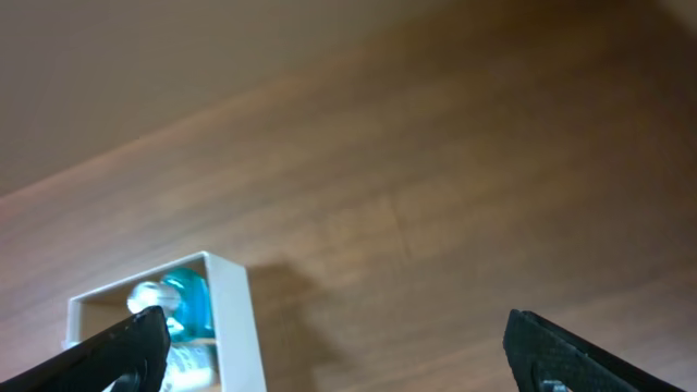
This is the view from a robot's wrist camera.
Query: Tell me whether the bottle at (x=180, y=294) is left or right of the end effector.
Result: Left.
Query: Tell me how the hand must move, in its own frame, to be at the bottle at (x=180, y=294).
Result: Left: 16.9 centimetres, then down: 17.0 centimetres, then forward: 21.0 centimetres.
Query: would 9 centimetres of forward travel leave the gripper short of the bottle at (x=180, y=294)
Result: Yep.
